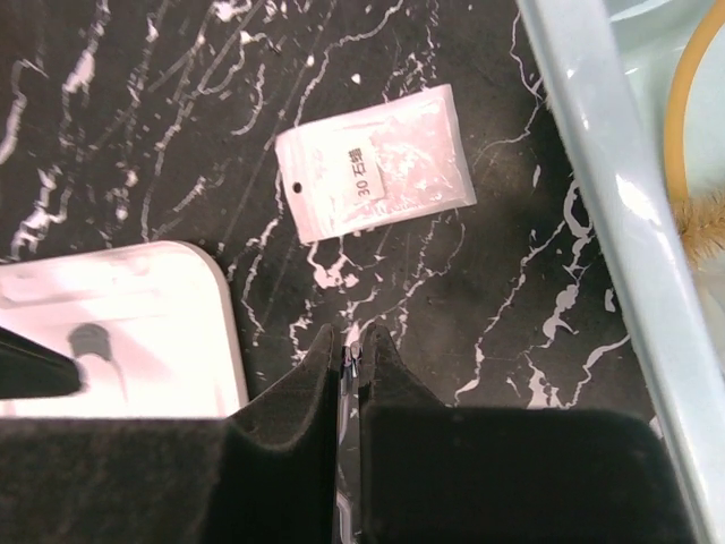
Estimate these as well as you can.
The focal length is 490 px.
Operator: dist the point at (x=719, y=435) to the point at (x=68, y=331)? (in centimetres) Tell me briefly.
Robot: Roughly 33.9 centimetres in a straight line.
Operator: Let me know the depth of the point at (x=137, y=141). (in centimetres) Tell me briefly.
Robot: Maybe 29.0 centimetres.
Operator: Camera distance of the point at (x=265, y=416)? (in centimetres) Tell me briefly.
Robot: 7.9 centimetres or so.
Operator: Tell me the distance from the viewpoint to the point at (x=67, y=389). (in centimetres) Answer in a sentence.
Robot: That's 18.9 centimetres.
Operator: Find which of the point at (x=719, y=435) and the point at (x=391, y=263) lies farther from the camera. Answer in a sentence.
Robot: The point at (x=391, y=263) sits farther back.
